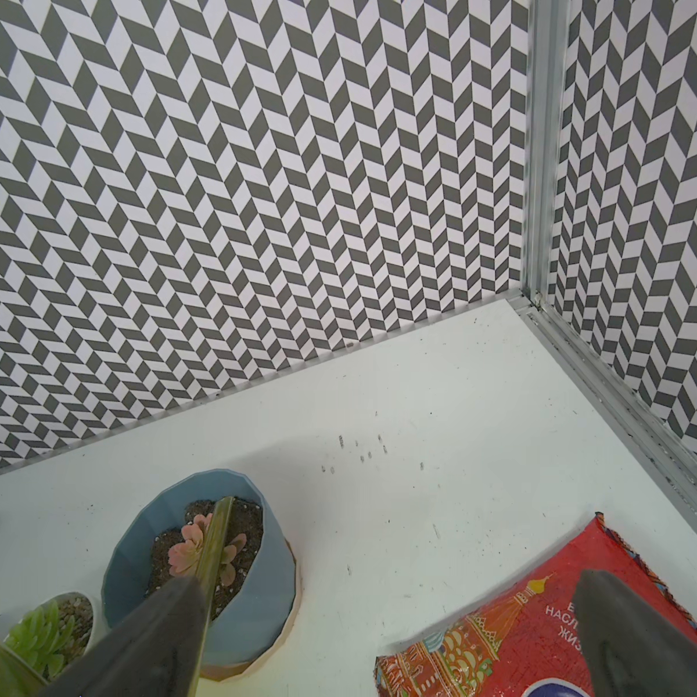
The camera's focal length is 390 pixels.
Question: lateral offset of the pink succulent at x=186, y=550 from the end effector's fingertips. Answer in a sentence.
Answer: Seen from the wrist camera, the pink succulent at x=186, y=550 is offset from the fingertips by 140mm to the left.

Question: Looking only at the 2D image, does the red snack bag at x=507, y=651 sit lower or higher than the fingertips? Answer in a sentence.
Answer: In the 2D image, the red snack bag at x=507, y=651 appears lower than the fingertips.

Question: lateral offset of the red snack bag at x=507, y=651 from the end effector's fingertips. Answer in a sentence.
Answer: Seen from the wrist camera, the red snack bag at x=507, y=651 is offset from the fingertips by 107mm to the right.

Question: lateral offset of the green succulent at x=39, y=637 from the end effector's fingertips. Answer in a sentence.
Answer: Seen from the wrist camera, the green succulent at x=39, y=637 is offset from the fingertips by 261mm to the left.

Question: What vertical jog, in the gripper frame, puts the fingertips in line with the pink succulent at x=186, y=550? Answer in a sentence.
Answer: The up/down offset of the pink succulent at x=186, y=550 from the tool axis, in the end effector's frame, is 175mm down.

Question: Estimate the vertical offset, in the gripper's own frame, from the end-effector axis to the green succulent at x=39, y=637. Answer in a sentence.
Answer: Looking through the wrist camera, the vertical separation between the gripper's forward line and the green succulent at x=39, y=637 is 236mm down.

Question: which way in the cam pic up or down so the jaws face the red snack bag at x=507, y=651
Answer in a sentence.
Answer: From the wrist cam's viewpoint, getting the tool on the red snack bag at x=507, y=651 means going down.

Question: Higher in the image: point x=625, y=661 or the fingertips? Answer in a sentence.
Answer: In the image, the fingertips appear higher than point x=625, y=661.

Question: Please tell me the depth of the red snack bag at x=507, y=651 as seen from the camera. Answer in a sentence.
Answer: Measured from the camera, the red snack bag at x=507, y=651 is 288mm away.

